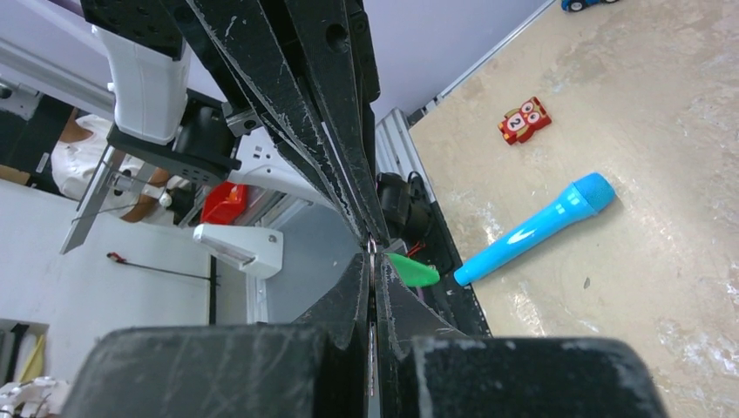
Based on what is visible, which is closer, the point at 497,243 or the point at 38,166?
the point at 497,243

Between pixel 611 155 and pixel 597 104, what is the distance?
0.278ft

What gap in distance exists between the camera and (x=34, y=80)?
609 mm

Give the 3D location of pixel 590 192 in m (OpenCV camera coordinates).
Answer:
(0.254, -0.025, 0.447)

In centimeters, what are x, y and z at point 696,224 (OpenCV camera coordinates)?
(34.7, 1.1, 40.5)

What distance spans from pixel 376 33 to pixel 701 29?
0.473 metres

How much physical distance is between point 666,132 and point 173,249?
3.074 meters

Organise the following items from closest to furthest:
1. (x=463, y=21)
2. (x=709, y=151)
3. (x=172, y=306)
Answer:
(x=709, y=151) → (x=463, y=21) → (x=172, y=306)

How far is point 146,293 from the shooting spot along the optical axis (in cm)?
250.8

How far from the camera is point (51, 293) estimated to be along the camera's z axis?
212.4 cm

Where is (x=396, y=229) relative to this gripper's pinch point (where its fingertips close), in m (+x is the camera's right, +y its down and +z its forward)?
(0.033, -0.003, 0.433)

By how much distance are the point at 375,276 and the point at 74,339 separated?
2666 millimetres

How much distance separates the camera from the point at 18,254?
6.949 ft

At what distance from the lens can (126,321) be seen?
232.3 centimetres

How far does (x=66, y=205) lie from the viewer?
247.3 cm

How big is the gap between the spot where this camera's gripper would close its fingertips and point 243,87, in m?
0.096

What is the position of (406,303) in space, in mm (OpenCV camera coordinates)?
(7, 22, 94)

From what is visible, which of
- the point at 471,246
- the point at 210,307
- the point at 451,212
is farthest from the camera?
the point at 210,307

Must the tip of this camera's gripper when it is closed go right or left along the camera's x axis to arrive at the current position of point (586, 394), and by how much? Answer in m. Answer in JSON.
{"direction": "right", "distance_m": 0.019}

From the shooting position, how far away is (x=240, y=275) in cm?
271.6

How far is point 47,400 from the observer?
702 millimetres

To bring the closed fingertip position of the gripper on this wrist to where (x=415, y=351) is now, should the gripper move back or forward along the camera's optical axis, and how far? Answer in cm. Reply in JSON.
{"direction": "back", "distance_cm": 11.1}

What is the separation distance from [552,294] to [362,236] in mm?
417

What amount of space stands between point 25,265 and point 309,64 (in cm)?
280.9

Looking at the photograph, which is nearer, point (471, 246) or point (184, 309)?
point (471, 246)

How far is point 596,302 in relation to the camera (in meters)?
0.445
